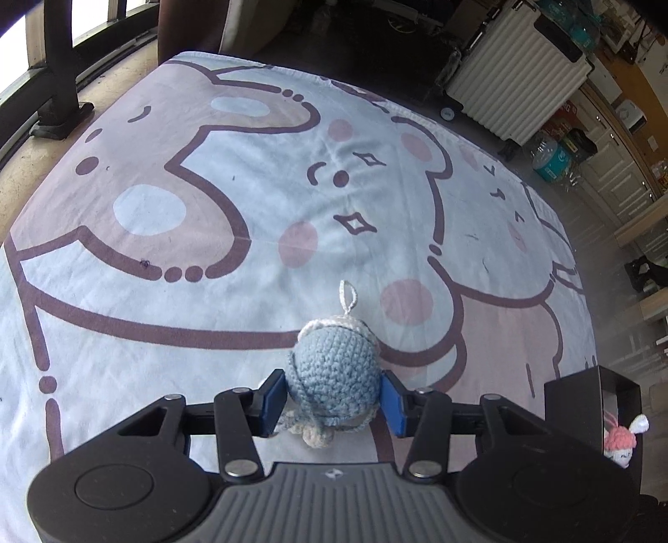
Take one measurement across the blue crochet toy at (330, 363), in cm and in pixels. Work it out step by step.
Real span ~ 4.4 cm
Endpoints: (288, 357), (381, 372)
Apparent span = sqrt((381 - 288)**2 + (372 - 357)**2) = 94 px
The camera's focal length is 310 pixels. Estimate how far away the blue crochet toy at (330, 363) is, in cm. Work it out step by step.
Depth = focal length * real span / apparent span = 310 * 4.4 / 94 = 14.5 cm
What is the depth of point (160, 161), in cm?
21.6
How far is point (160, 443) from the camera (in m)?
0.063
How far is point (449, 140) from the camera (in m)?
0.383
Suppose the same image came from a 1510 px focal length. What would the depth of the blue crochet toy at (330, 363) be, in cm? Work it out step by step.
Depth = focal length * real span / apparent span = 1510 * 4.4 / 94 = 70.7 cm
